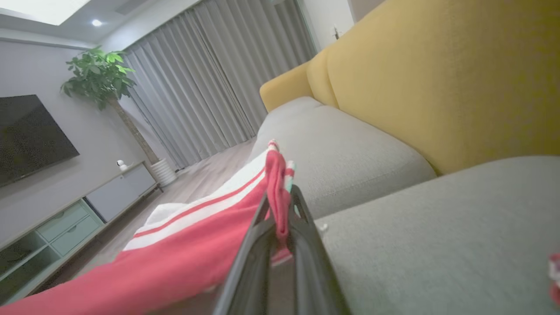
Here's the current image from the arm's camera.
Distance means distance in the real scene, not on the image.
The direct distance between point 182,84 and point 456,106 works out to 146.8 inches.
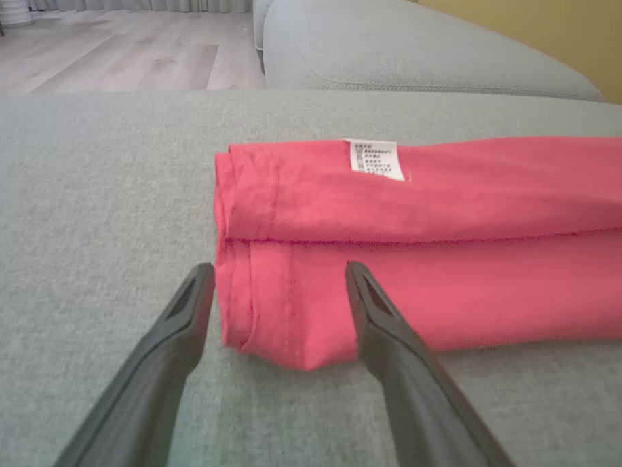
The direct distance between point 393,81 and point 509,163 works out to 15.2 inches.
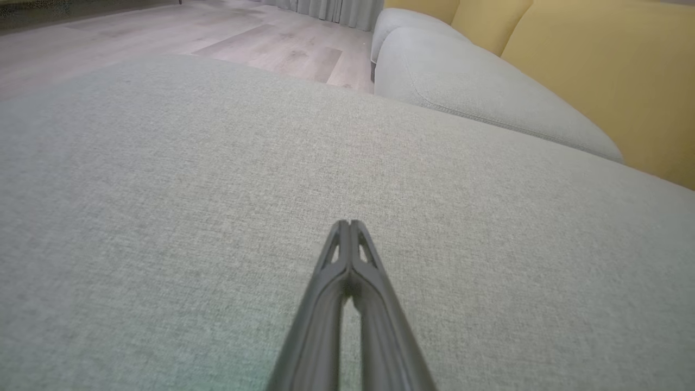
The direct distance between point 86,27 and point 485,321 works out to 86.3 inches.
